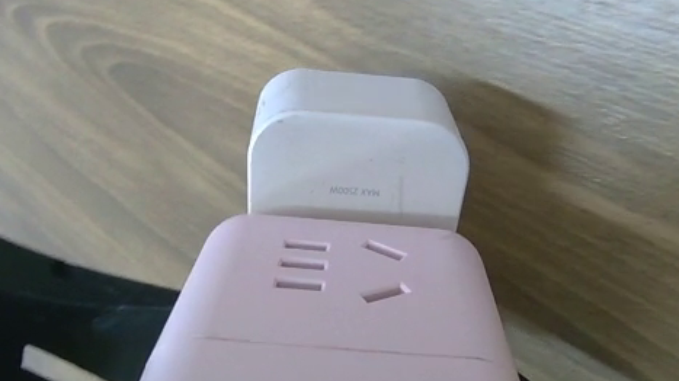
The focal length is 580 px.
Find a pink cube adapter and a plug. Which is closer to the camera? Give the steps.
Pink cube adapter: pixel (333, 361), depth ≈ 8.2 cm
Plug: pixel (355, 157), depth ≈ 11.3 cm
Compare the depths: 8.2 < 11.3
Closer to the camera: pink cube adapter
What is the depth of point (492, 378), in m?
0.083
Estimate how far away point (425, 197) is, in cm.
11.7
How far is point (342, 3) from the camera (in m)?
0.162
